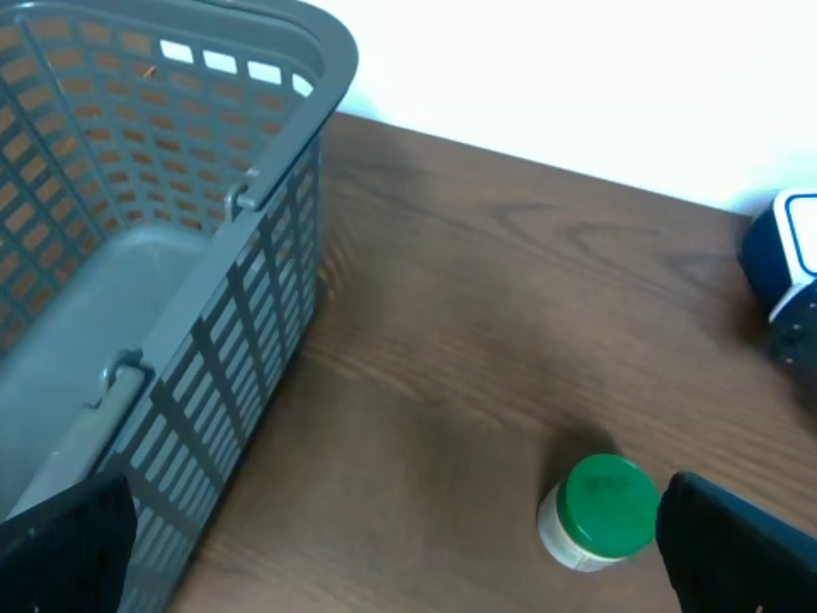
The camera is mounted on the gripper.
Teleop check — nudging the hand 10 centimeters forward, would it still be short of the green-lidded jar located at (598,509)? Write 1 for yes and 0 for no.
1
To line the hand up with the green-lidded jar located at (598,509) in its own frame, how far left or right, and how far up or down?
It's 0.139 meters right and 0.215 meters down.
